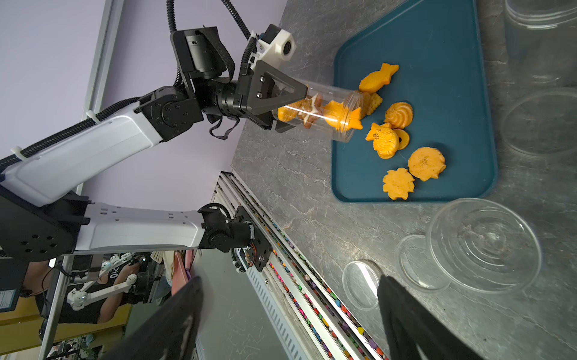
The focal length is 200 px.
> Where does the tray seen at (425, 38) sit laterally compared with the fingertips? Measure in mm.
right by 204 mm
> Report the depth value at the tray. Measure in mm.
about 309 mm
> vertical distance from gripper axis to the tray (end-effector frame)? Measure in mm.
up by 125 mm
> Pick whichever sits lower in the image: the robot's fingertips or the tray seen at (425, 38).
the robot's fingertips
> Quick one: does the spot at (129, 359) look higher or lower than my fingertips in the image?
lower
